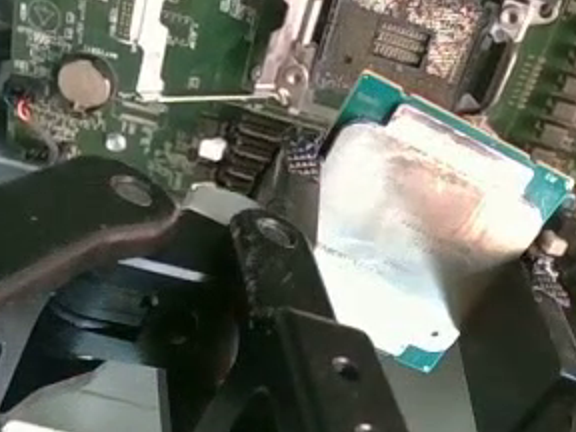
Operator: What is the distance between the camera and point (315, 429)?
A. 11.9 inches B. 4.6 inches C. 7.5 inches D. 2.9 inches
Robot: D
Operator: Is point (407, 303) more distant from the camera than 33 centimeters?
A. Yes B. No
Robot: B
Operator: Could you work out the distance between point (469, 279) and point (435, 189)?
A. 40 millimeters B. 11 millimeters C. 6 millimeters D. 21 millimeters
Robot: D
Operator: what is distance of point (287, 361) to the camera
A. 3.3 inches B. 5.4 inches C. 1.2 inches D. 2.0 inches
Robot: A
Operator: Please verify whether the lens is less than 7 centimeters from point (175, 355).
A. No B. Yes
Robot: A
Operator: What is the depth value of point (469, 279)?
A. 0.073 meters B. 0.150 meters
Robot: B
